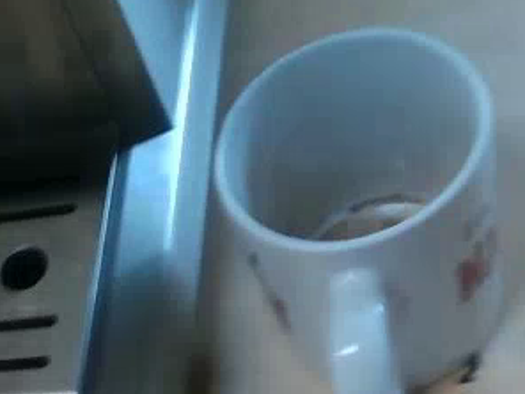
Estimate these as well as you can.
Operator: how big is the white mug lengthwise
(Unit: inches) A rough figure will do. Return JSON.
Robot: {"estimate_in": 5}
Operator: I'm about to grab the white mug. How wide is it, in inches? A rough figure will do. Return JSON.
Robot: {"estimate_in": 3}
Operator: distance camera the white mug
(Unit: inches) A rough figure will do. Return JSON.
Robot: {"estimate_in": 15}
